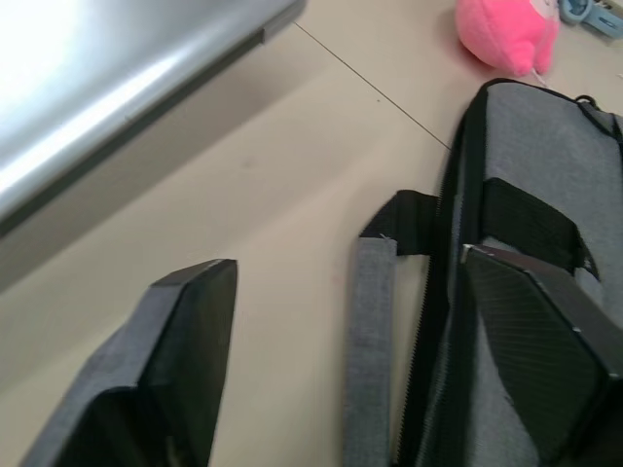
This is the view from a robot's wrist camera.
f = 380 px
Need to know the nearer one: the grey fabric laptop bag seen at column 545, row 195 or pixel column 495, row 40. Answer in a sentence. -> Of the grey fabric laptop bag seen at column 545, row 195 and pixel column 495, row 40, the shallower in depth is the grey fabric laptop bag seen at column 545, row 195.
